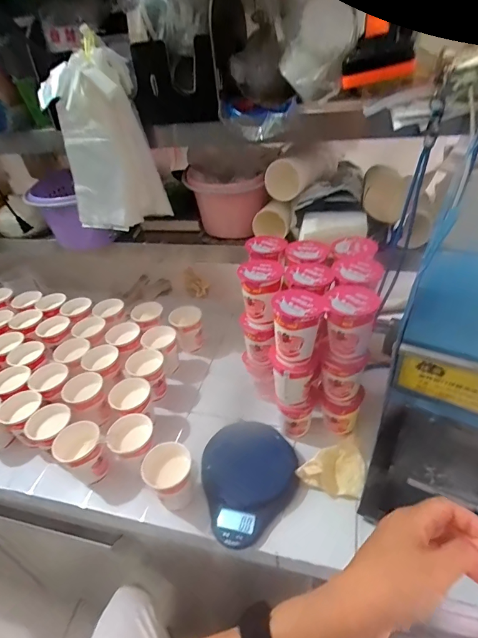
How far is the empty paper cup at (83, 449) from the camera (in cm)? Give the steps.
Edge pixels: (87, 420), (88, 486)
Physical span ~ 10.0 cm
Apparent span = sqrt((88 - 87)**2 + (486 - 420)**2) = 66 px
Focal length ~ 370 px
Depth = focal length * physical span / apparent span = 370 * 10.0 / 66 = 56.1 cm
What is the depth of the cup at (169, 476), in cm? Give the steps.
Edge pixels: (171, 441), (171, 511)
Physical span ~ 9.7 cm
Apparent span = 511 - 441 = 70 px
Depth = focal length * physical span / apparent span = 370 * 9.7 / 70 = 51.3 cm
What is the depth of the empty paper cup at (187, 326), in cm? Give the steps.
Edge pixels: (185, 305), (186, 352)
Physical span ~ 10.0 cm
Apparent span = sqrt((186 - 185)**2 + (352 - 305)**2) = 47 px
Depth = focal length * physical span / apparent span = 370 * 10.0 / 47 = 78.7 cm
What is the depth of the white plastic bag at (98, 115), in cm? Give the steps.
Edge pixels: (81, 25), (141, 222)
Physical span ~ 34.4 cm
Apparent span = sqrt((141 - 81)**2 + (222 - 25)**2) = 206 px
Depth = focal length * physical span / apparent span = 370 * 34.4 / 206 = 61.8 cm
